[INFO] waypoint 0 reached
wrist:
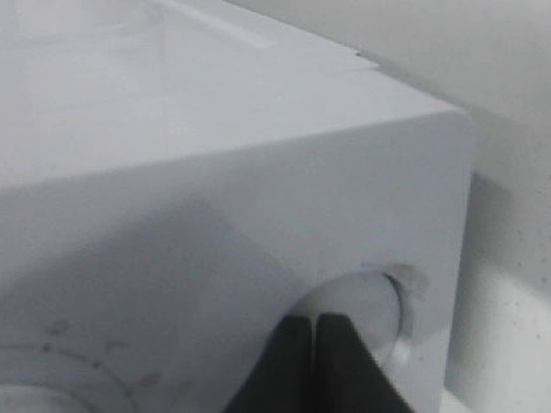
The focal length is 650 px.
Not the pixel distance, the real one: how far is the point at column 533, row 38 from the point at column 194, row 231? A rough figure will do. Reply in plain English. Close to 3 in.
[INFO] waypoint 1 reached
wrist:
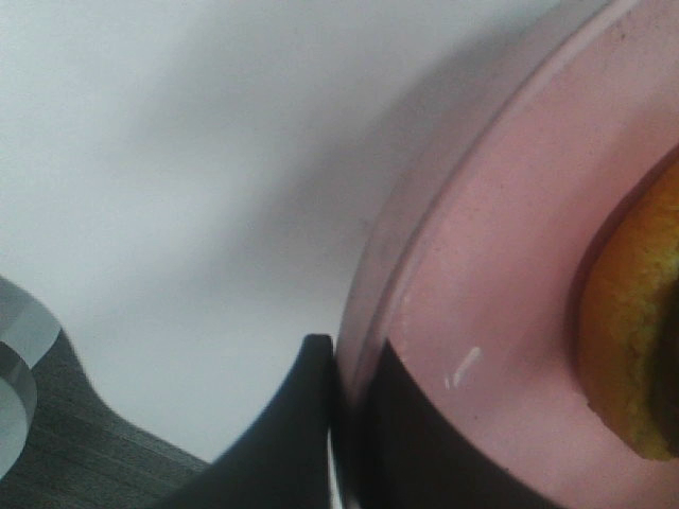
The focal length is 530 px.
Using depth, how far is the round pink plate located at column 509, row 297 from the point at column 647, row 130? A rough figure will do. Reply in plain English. That's roughly 2 in.
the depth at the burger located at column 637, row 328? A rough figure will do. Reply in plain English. 5 in or so.
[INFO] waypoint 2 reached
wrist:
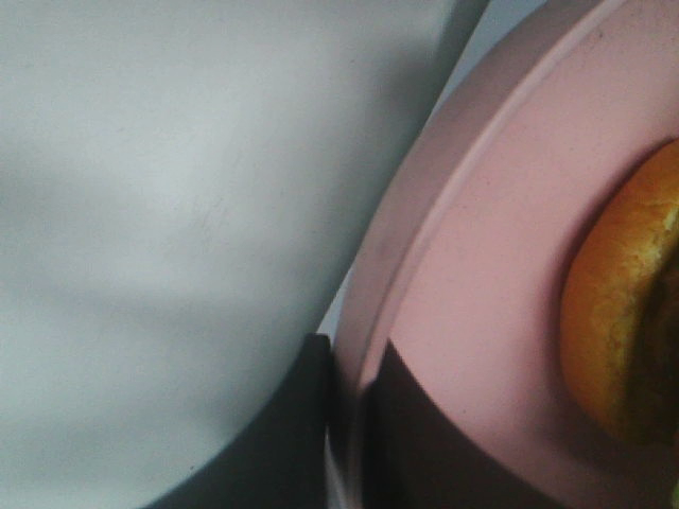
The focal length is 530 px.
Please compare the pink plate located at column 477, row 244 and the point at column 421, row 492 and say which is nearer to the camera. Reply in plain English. The point at column 421, row 492.
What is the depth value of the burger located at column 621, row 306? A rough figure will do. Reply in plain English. About 5 in.
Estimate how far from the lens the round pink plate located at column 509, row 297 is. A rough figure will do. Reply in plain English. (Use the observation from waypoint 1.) The depth is 5 in.
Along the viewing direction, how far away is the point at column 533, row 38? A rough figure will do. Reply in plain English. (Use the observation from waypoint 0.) Depth: 5 in.
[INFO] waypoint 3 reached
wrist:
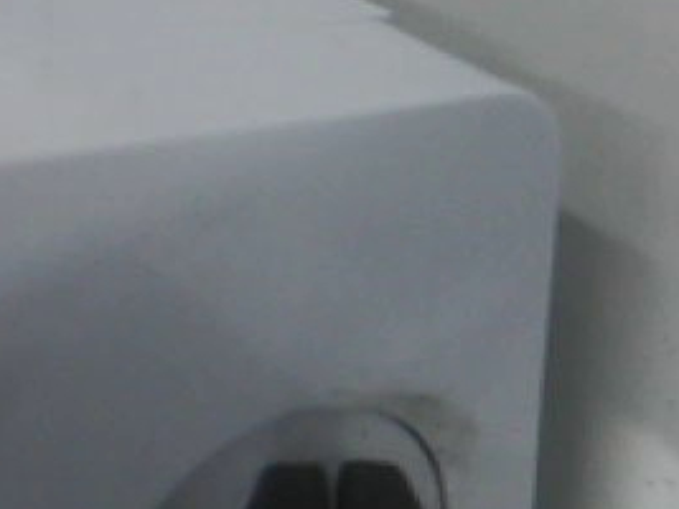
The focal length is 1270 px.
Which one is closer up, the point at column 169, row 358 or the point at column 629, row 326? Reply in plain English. Should be the point at column 169, row 358.
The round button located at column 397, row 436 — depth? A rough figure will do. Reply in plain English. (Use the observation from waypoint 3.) Roughly 5 in from the viewpoint.
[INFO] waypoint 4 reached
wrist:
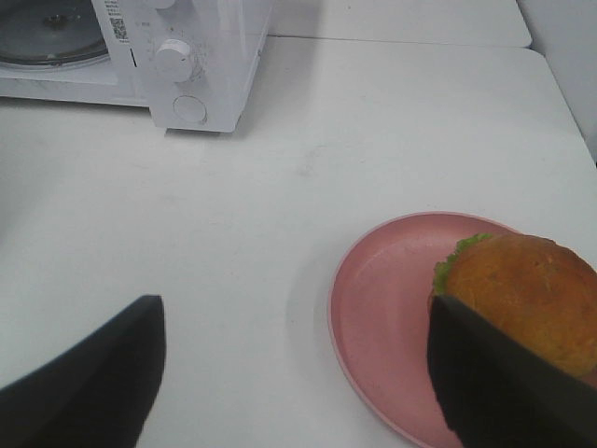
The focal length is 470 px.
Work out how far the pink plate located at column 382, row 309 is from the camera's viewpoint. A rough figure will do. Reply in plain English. Somewhere near 15 in.
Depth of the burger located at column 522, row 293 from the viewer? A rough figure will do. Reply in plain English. Roughly 11 in from the viewpoint.
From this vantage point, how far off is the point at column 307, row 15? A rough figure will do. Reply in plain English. Depth: 29 in.
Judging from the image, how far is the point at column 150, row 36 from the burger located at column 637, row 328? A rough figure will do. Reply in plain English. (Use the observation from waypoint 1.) My estimate is 6 in.
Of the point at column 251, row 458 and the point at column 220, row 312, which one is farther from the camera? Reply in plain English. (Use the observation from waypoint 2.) Farther: the point at column 220, row 312
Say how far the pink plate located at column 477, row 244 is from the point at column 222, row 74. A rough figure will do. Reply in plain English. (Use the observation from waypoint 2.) Around 4 in, point to point.
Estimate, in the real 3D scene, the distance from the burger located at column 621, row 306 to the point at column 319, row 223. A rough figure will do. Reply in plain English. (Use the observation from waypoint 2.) ~5 in
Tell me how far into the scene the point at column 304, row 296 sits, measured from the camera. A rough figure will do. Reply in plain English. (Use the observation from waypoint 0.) The depth is 4 in.
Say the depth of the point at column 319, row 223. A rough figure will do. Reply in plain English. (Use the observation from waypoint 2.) I'd estimate 8 in.
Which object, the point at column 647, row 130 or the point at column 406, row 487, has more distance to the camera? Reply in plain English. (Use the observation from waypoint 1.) The point at column 647, row 130 is the farther one.
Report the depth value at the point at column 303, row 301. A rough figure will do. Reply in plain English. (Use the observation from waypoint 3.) Approximately 4 in.
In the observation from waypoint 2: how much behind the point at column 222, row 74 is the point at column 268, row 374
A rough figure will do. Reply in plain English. The point at column 268, row 374 is 2 in farther back.
